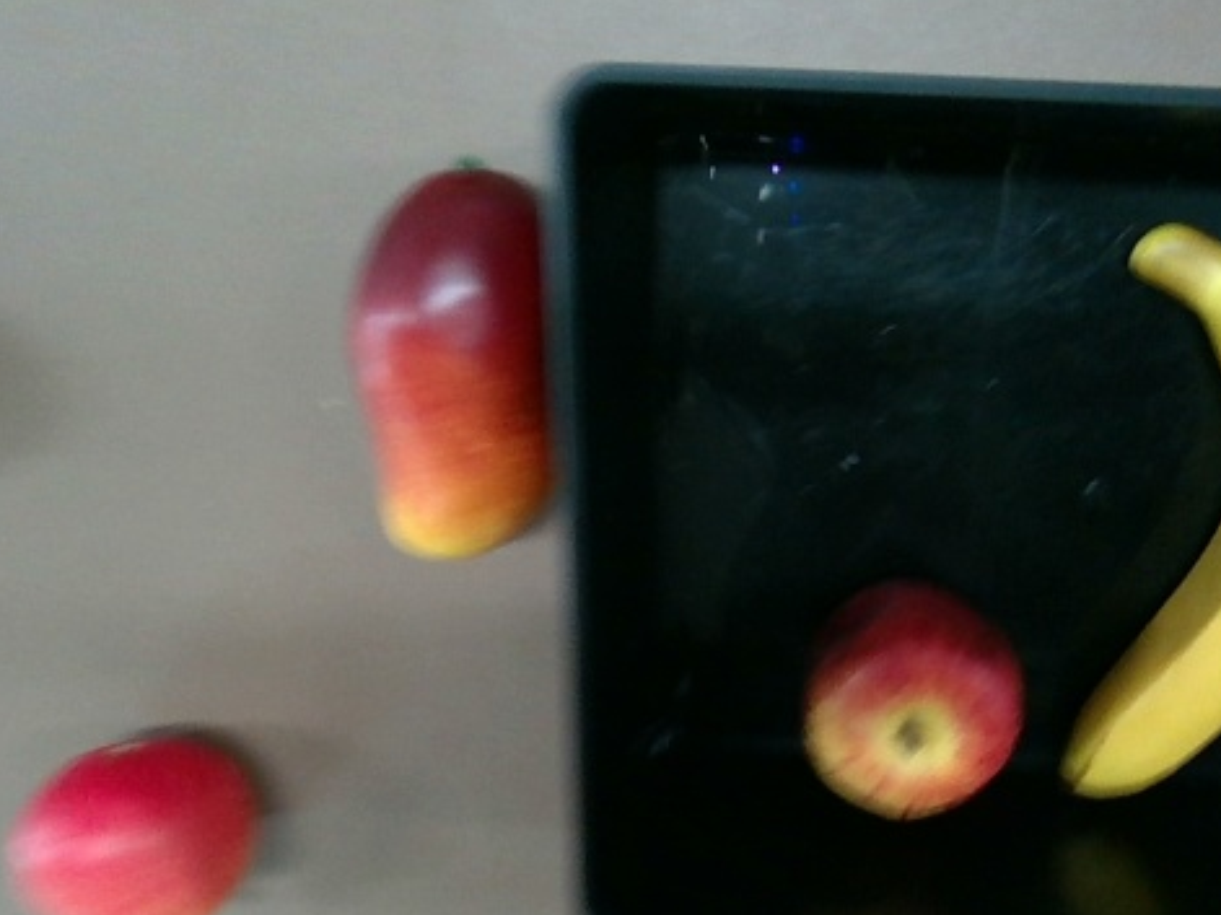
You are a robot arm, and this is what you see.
Query: Suppose this picture is shown in an ordinary, unmirrored preview. Does the round red fruit near (136,841) appear on the left or right side of the apple near (916,703)?
Result: left
Query: If the camera wanted to lean toward the bin near (929,387), which way would it lean, right or left?
Result: right
Query: In the picture, if the round red fruit near (136,841) slid a little to the left, would the sideways gap between the round red fruit near (136,841) and the apple near (916,703) widen?
Result: yes
Query: To put the bin near (929,387) dead centre, is aiming the camera a bit more to the right the correct fix?
Result: yes
